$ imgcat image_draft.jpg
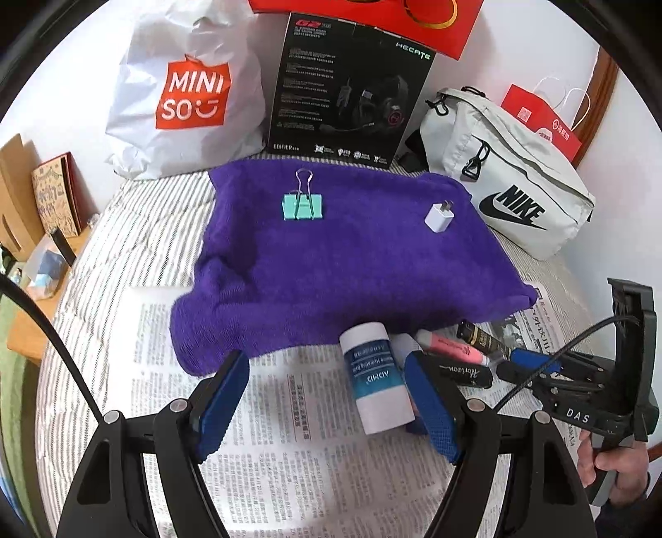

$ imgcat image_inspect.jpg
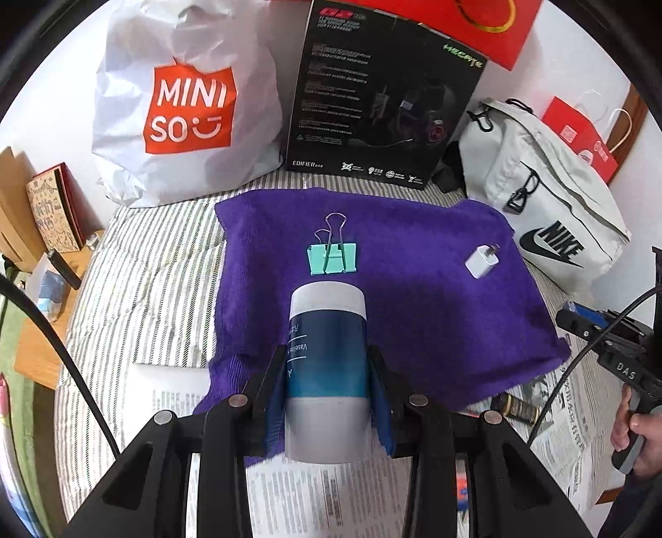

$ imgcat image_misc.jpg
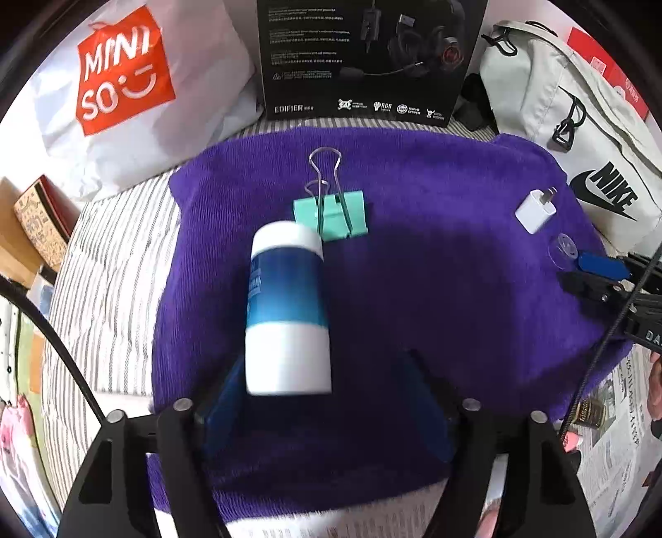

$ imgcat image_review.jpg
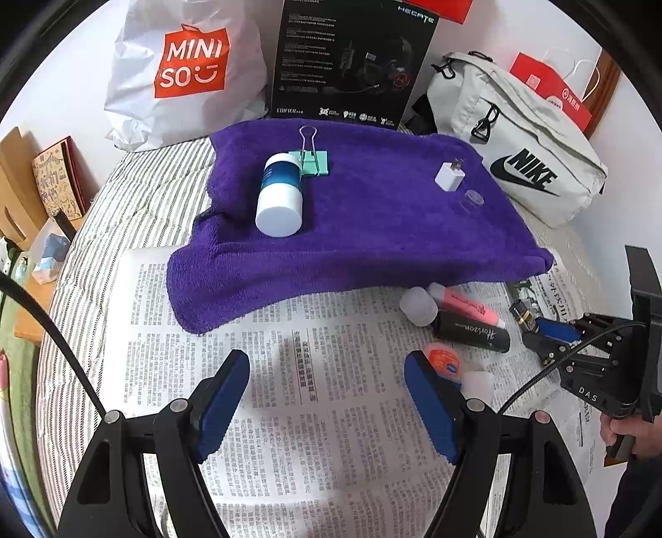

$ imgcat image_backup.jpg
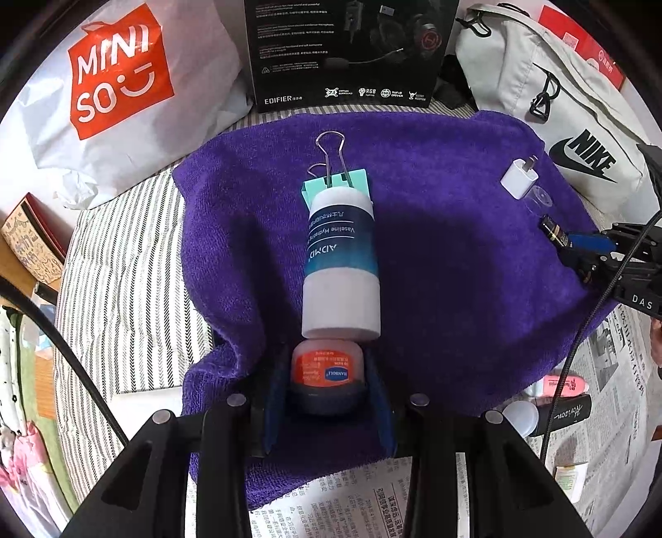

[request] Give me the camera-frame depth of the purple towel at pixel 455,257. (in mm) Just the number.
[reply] 152
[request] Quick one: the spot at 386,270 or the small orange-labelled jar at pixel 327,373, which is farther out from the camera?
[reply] spot at 386,270
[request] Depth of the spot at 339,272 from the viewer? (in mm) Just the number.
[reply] 106
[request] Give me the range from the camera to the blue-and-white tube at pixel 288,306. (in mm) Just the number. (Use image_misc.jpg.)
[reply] 97
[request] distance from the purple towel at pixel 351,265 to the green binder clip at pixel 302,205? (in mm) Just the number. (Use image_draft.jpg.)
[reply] 85
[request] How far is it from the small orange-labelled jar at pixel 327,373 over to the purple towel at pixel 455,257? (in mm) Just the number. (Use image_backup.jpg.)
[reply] 113
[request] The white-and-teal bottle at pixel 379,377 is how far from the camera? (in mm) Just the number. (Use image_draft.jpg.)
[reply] 156
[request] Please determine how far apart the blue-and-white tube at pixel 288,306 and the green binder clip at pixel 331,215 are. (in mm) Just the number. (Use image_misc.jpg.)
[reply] 69
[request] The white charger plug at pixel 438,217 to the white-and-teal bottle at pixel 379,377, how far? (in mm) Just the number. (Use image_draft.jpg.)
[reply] 235
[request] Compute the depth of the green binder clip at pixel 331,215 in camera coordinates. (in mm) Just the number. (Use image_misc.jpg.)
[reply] 143
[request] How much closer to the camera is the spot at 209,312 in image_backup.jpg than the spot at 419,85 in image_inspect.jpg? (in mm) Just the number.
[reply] 109
